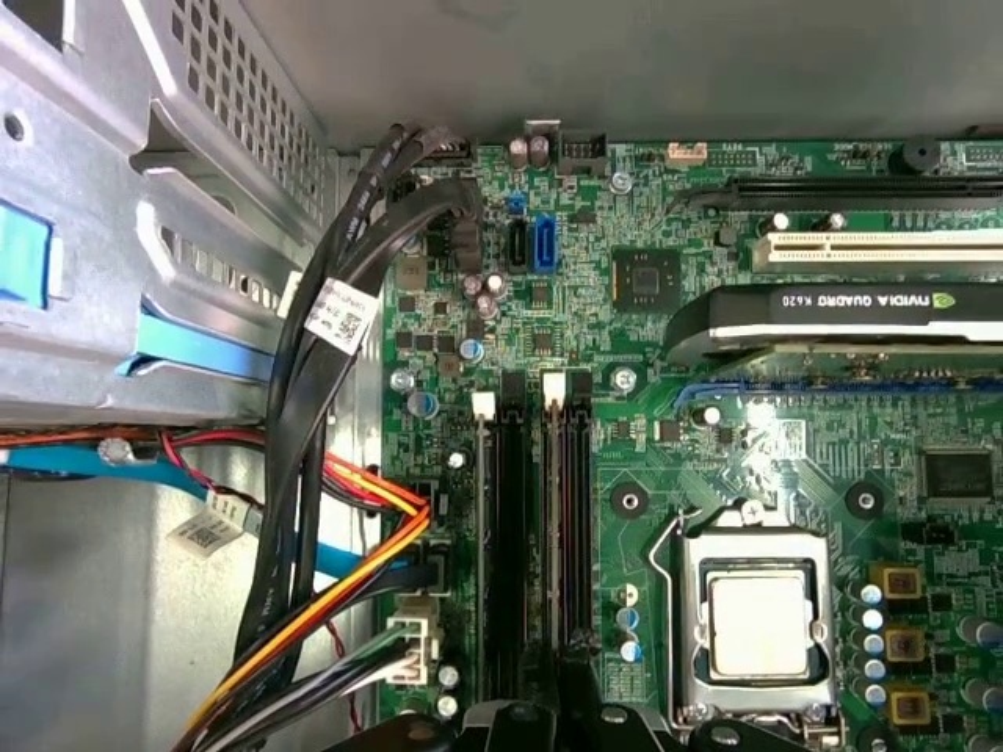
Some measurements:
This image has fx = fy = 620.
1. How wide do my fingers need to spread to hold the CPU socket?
4.9 cm
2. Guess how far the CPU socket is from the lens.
18.9 cm
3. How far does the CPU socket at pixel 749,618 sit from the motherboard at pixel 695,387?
7.3 cm
